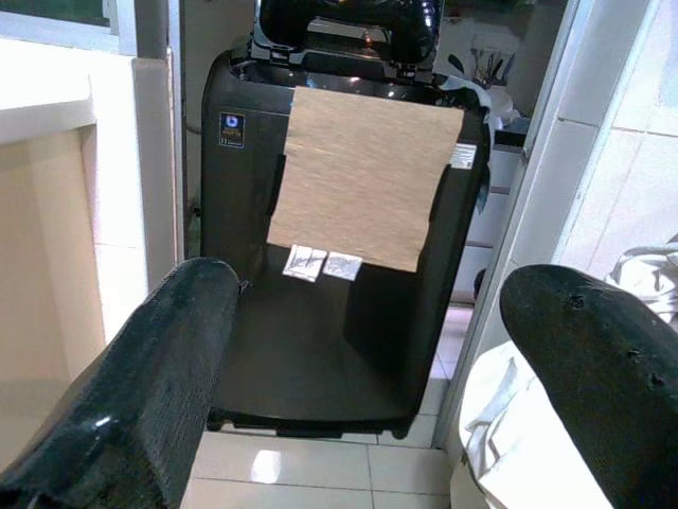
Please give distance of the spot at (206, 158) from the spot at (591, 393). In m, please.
About 0.735m
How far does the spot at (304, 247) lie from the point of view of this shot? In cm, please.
About 78.6cm
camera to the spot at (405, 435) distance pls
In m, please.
About 0.973m
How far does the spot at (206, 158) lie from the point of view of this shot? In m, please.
About 0.734m
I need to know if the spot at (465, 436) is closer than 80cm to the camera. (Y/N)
Y
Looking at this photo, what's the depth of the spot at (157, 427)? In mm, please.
About 60mm
